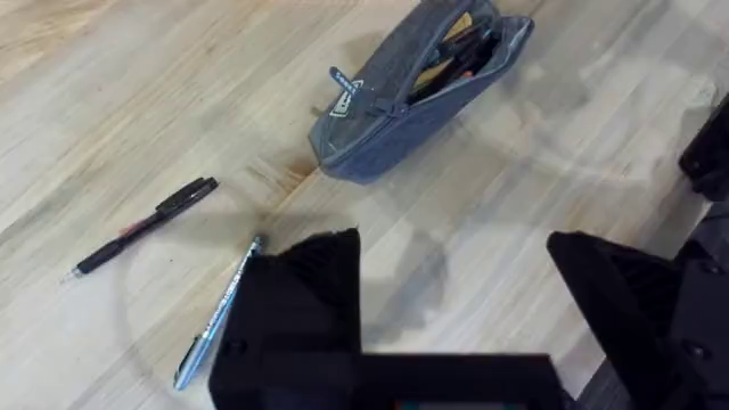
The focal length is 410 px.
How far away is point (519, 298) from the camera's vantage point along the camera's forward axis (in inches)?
16.85

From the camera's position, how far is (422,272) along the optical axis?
0.408m

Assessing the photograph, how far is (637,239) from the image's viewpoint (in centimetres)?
46.8

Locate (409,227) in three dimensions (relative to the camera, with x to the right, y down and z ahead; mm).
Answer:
(48, 18, 409)

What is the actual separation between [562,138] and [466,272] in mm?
188

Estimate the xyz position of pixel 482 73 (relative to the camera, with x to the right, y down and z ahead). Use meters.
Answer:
(0.099, -0.111, 0.339)

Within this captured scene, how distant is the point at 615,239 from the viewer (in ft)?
1.515

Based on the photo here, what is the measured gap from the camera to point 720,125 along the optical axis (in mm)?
499

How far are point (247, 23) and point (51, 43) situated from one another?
16.5 cm

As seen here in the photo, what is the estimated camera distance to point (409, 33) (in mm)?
342

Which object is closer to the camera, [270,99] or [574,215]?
[270,99]

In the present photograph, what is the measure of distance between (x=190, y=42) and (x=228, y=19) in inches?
1.63

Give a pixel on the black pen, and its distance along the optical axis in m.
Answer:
(145,228), 0.349 m

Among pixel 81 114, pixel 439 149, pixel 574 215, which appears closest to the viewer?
pixel 81 114

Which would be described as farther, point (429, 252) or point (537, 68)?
point (537, 68)

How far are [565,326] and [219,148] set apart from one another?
392mm

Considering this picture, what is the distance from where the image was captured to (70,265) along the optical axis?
340 millimetres

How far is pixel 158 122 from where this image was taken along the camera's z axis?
14.44 inches
